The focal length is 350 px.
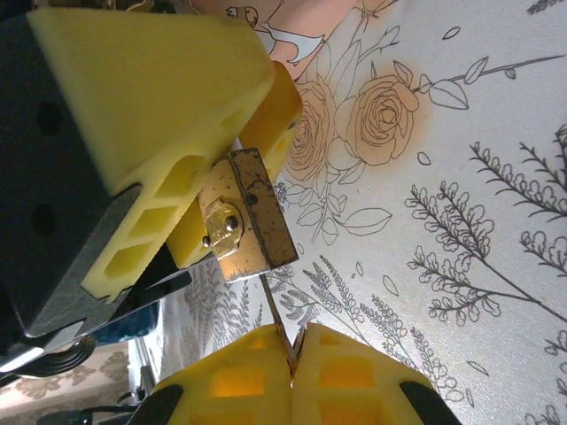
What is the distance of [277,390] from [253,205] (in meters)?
0.04

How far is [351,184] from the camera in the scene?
11.4cm

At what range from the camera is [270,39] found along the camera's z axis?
13.7 centimetres

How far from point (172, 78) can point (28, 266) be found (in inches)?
1.64

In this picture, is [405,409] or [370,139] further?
[370,139]

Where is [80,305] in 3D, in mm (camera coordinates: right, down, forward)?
(-42, 19, 70)

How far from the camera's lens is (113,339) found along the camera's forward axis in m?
0.40

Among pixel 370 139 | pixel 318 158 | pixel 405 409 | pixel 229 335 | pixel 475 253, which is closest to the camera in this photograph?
pixel 405 409

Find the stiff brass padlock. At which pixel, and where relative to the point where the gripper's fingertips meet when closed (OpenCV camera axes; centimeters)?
[244, 217], offset (-1.0, -3.5, -2.1)

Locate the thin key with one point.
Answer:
(278, 321)

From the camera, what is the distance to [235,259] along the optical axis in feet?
0.25

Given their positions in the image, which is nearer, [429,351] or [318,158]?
[429,351]

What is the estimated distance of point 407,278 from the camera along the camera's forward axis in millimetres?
95

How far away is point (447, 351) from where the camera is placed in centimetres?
8.4

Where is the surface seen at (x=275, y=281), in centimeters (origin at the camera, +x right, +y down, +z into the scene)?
(-0.5, 3.2, 16.0)

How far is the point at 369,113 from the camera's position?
0.345 ft

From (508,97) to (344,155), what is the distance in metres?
0.05

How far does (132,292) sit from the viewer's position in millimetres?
108

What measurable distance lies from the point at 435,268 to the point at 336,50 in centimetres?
8.0
